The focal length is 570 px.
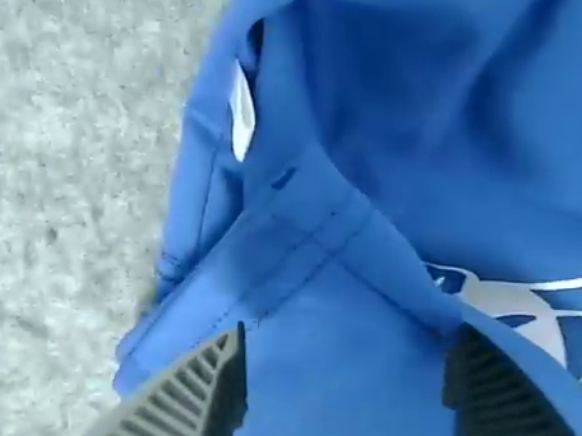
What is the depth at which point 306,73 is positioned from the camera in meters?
0.144

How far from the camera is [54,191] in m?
0.162

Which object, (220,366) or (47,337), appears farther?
(47,337)

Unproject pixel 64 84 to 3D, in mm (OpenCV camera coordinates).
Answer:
(-59, -35, 154)

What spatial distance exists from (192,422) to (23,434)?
0.118 meters

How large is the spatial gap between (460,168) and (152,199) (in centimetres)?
8.5

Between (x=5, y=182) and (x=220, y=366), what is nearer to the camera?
(x=220, y=366)

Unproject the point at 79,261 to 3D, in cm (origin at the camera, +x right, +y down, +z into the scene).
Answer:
(-6.2, 1.3, 16.9)

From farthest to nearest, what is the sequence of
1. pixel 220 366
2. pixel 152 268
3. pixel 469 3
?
pixel 152 268
pixel 469 3
pixel 220 366

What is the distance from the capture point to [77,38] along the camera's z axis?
15.1cm

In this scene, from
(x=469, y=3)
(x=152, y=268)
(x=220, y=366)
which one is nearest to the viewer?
(x=220, y=366)

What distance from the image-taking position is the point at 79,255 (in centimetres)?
16.8

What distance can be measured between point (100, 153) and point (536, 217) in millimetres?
119

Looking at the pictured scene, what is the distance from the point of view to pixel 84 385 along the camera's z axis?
181 mm

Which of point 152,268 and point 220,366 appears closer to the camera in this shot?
point 220,366

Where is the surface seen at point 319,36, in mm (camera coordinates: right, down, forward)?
(7, -44, 142)

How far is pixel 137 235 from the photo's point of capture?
6.55 inches

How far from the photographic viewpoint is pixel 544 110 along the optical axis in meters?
0.148

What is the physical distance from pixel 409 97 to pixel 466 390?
0.252ft

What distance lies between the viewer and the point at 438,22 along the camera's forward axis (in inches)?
5.52

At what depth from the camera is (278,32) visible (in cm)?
13.9

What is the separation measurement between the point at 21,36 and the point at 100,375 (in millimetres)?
100

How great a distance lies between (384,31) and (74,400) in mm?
144
